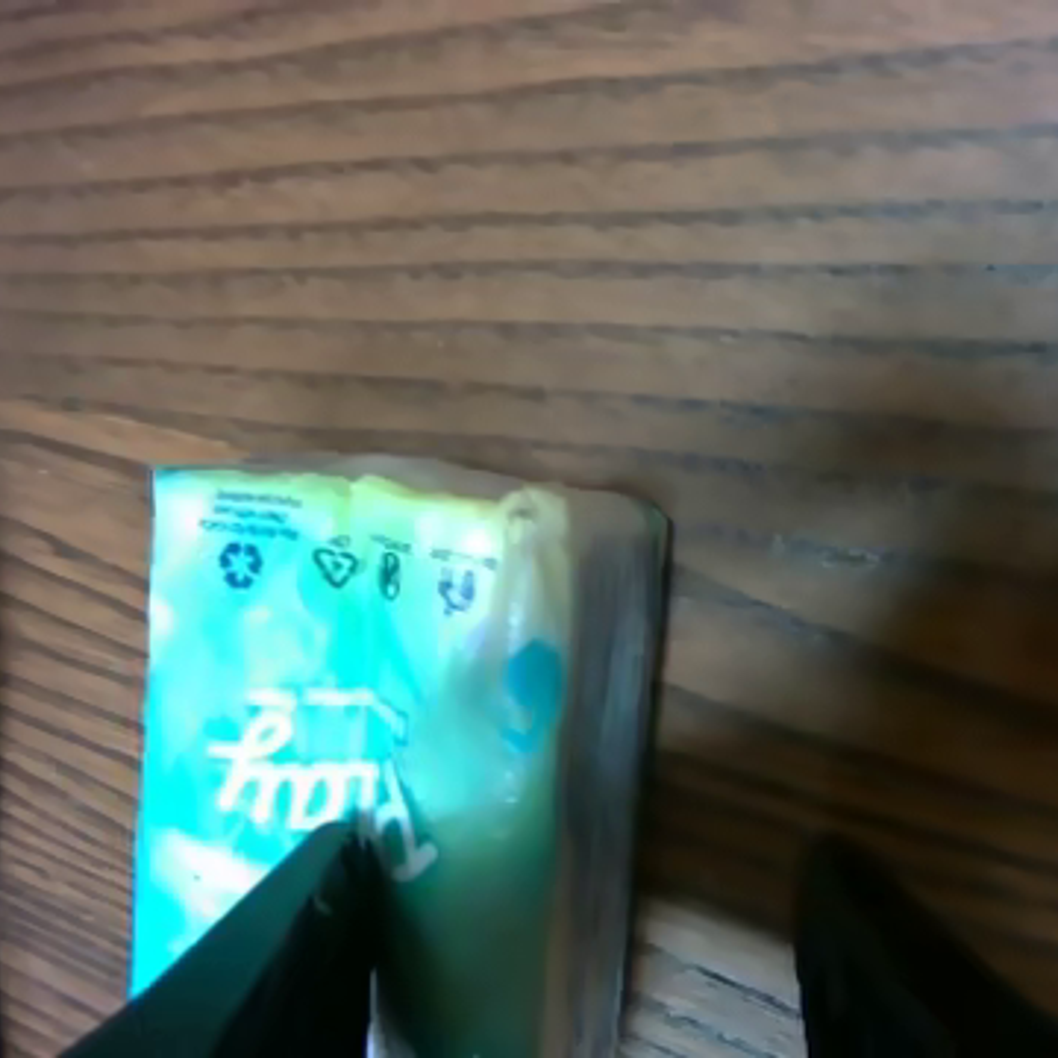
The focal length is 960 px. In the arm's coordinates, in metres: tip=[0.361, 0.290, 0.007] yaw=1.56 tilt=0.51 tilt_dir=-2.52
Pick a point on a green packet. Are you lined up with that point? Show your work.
Green packet: at (383, 736)
Spot straight below the gripper: (610, 874)
Gap right in the picture ~ -0.015 m
Gap up in the picture ~ 0.017 m
Picture right, in the arm's axes = (cos(yaw), sin(yaw)) = (cos(1.56), sin(1.56)) = (0.011, 1.000)
Picture up, in the arm's axes = (-sin(yaw), cos(yaw)) = (-1.000, 0.011)
Move = gap right * picture right + gap up * picture up = -0.015 * (0.011, 1.000) + 0.017 * (-1.000, 0.011) = (-0.017, -0.015) m
Target = tip + move = (0.361, 0.290) + (-0.017, -0.015) = (0.344, 0.275) m
Distance to move = sqrt((-0.017)**2 + (-0.015)**2) = 0.023 m
Lined up (within 0.02 m)? 0.023 >= 0.02, so no
